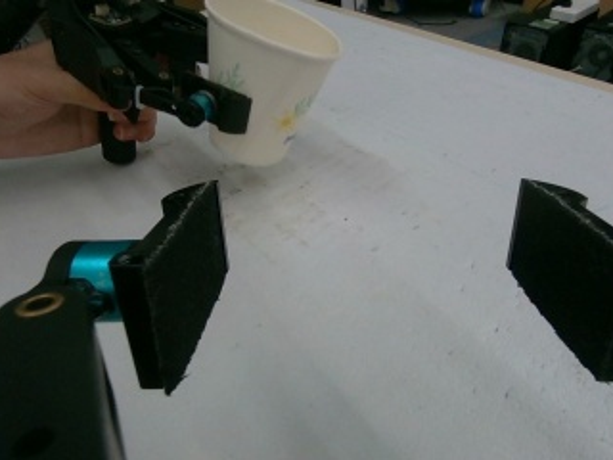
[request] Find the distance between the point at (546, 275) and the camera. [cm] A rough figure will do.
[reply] That's 9 centimeters.
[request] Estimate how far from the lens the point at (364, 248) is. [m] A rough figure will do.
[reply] It's about 0.25 meters away.
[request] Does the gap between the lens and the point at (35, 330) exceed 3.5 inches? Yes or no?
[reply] No.
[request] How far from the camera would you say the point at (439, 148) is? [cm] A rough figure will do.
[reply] The depth is 32 centimeters.
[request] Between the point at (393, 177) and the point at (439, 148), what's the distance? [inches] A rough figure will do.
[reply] They're about 2 inches apart.
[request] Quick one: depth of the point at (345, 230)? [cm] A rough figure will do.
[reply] Approximately 26 centimeters.
